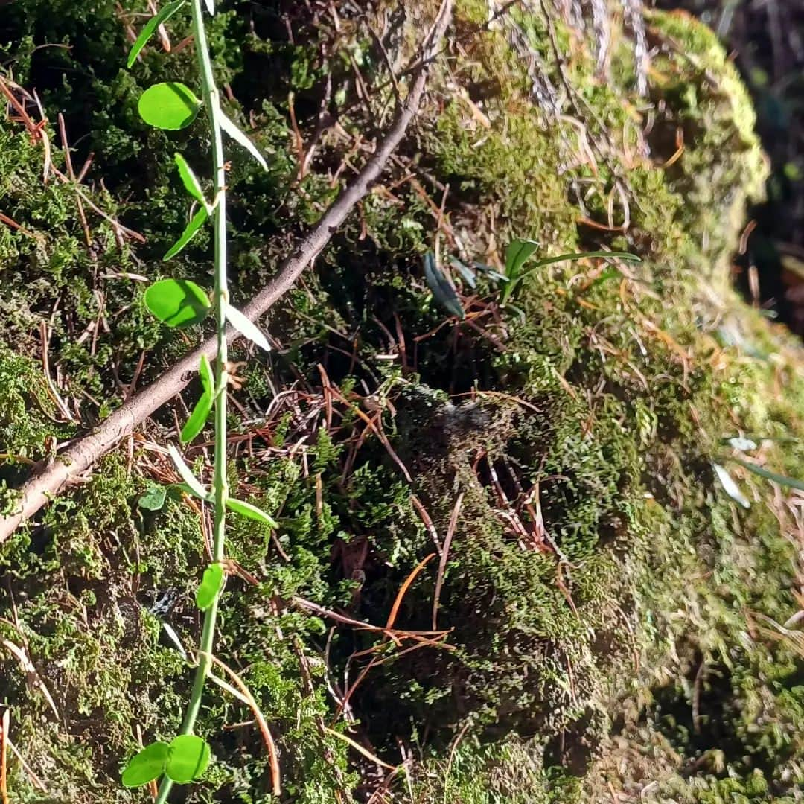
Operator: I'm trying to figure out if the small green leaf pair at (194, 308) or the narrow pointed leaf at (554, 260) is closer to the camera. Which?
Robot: small green leaf pair
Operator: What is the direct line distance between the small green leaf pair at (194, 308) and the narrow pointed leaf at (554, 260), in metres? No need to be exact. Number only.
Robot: 0.11
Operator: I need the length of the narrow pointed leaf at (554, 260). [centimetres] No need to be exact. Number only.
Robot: 3
